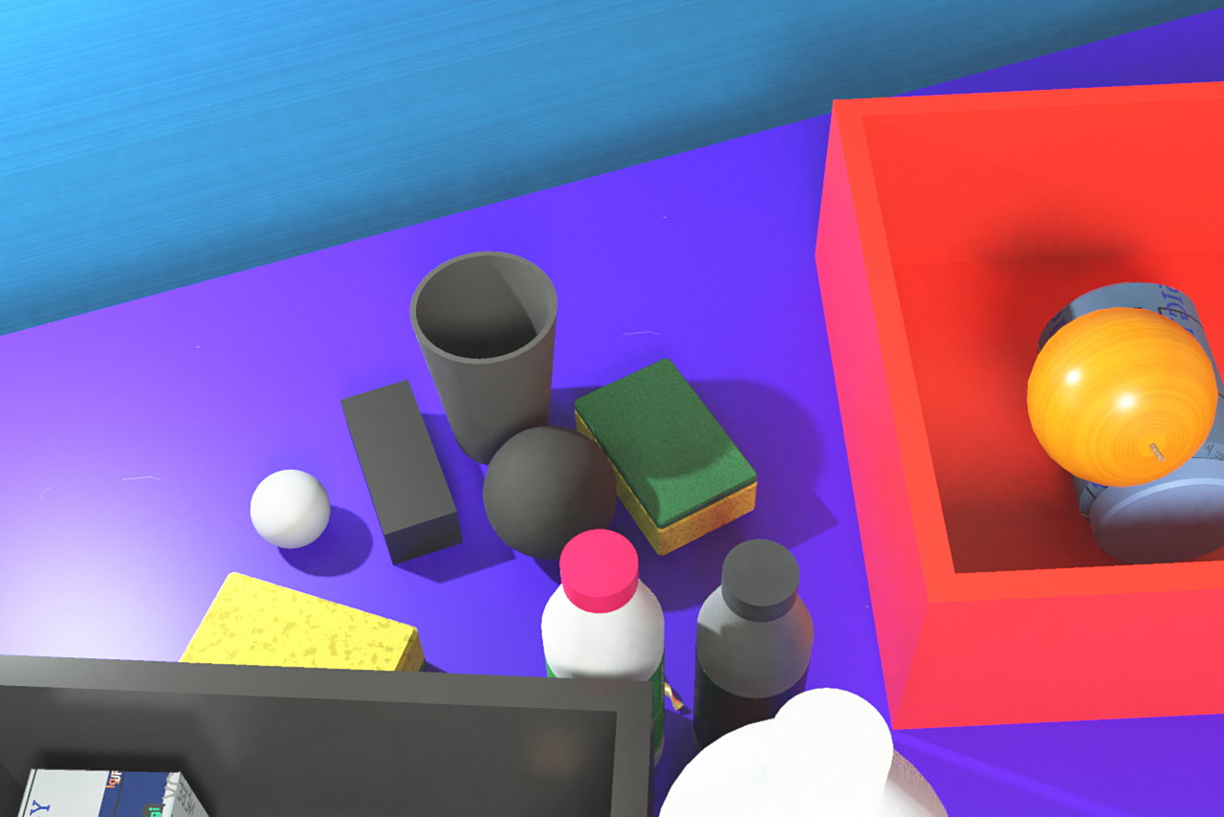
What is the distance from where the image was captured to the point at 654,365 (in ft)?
2.607

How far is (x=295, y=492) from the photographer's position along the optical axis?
2.444ft

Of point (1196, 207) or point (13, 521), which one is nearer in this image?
point (13, 521)

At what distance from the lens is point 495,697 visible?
58.6cm

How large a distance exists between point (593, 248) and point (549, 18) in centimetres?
19.7

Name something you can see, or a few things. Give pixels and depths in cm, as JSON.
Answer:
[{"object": "cup", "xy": [488, 325], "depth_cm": 78.6}]

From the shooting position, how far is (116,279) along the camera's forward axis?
104.1cm

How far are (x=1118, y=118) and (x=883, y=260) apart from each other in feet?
0.567

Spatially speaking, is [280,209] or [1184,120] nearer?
[1184,120]

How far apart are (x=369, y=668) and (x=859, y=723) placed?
0.365 m

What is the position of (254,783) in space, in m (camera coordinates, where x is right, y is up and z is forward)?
(-0.157, -0.165, 0.661)

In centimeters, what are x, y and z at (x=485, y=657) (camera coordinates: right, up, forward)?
(-6.2, -12.1, 73.0)

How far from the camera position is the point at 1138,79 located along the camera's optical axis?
0.965 metres

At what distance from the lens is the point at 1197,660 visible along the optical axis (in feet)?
2.155

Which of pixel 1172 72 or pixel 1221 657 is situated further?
pixel 1172 72

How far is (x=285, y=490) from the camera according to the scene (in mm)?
744

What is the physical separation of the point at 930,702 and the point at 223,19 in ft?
1.899

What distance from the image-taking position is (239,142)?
3.236 ft
